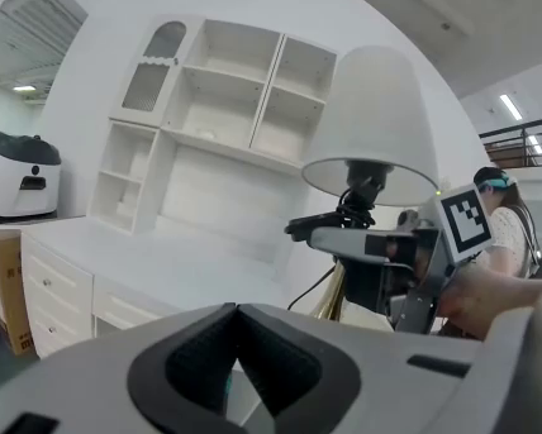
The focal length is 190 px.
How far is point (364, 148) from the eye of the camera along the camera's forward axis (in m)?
0.163

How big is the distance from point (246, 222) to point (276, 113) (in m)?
0.624

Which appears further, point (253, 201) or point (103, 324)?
point (253, 201)

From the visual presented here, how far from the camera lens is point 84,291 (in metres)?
0.379

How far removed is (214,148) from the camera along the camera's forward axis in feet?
2.821

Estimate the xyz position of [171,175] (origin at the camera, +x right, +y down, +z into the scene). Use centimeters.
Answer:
(-55.0, -23.7, 95.8)

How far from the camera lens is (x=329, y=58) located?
80.5 centimetres

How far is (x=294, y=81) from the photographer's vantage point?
0.985 meters

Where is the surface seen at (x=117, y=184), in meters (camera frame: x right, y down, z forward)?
(-0.845, -0.186, 0.842)

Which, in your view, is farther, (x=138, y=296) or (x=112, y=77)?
(x=112, y=77)

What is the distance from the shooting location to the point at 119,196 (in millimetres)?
900

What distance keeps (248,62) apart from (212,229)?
1.004 metres

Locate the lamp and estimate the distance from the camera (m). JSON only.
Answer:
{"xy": [370, 115], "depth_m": 0.167}

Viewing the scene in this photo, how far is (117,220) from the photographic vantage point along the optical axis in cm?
77.2

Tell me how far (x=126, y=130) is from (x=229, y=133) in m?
0.560

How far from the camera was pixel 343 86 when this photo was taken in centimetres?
19.6

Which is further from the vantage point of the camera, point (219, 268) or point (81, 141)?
point (81, 141)

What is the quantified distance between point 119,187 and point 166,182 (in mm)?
294
